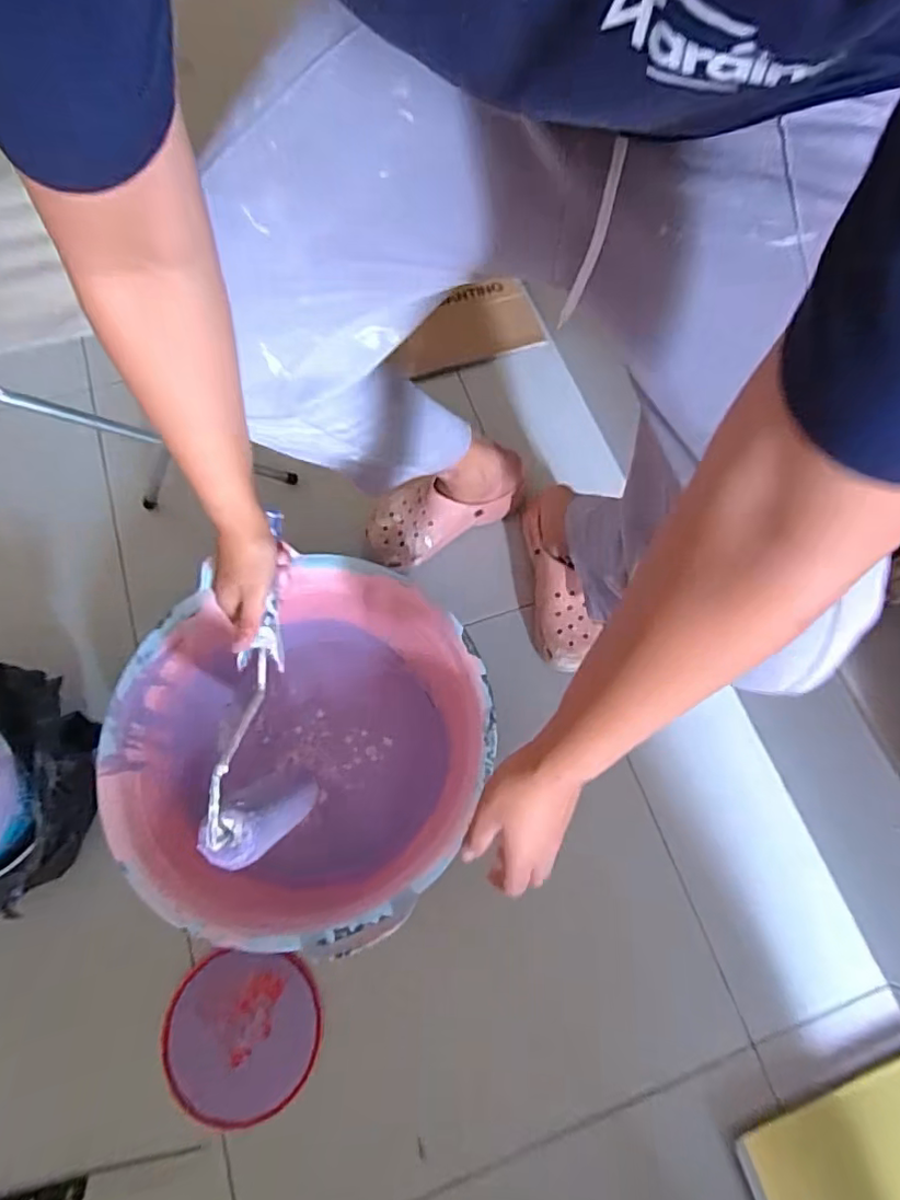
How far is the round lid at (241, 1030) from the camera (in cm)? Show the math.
Edge pixels: (234, 951), (234, 1130)
Physical size ≈ 20.4 cm
Size in pixels = 1130 − 951 = 179 px
Focal length ≈ 610 px
Distance = focal length × physical size ÷ size in pixels = 610 × 20.4 ÷ 179 = 69.5 cm
